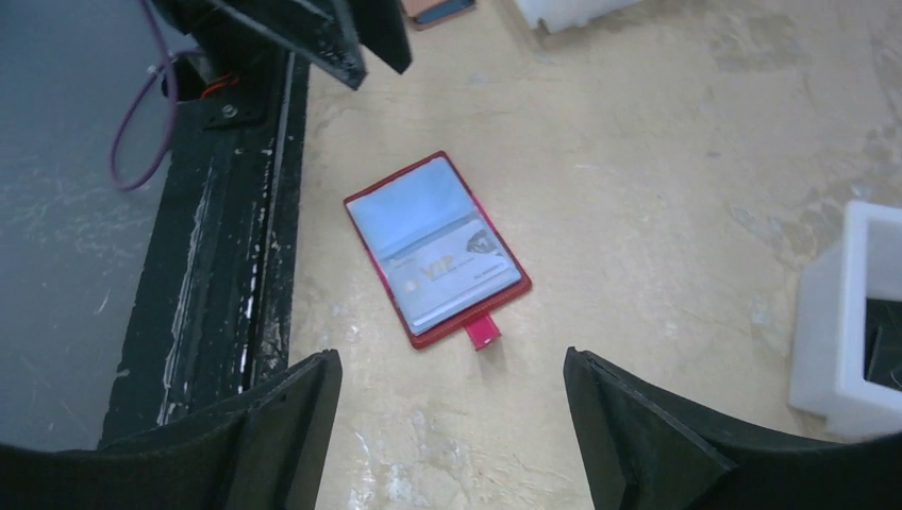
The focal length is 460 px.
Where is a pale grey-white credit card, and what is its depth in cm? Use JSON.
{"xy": [455, 270], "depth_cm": 36.6}
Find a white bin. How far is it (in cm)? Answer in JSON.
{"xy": [853, 273], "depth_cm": 25.2}
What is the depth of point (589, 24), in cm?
47.9
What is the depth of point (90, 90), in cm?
54.9
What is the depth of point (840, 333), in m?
0.241
